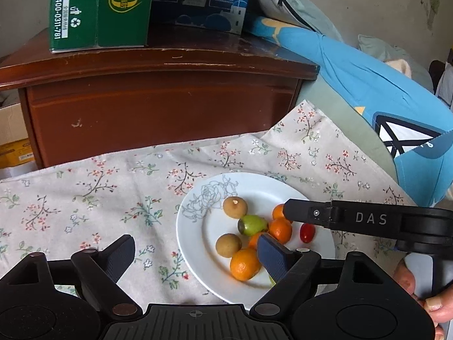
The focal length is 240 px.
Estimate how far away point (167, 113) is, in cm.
34.0
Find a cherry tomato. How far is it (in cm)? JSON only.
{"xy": [307, 232], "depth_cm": 28.1}
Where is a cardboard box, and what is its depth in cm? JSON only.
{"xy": [4, 130], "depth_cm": 34.0}
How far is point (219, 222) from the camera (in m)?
0.293
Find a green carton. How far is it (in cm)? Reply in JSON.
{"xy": [98, 3], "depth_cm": 19.2}
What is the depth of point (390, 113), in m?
0.266
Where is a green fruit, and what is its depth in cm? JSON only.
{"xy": [253, 225], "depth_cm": 27.0}
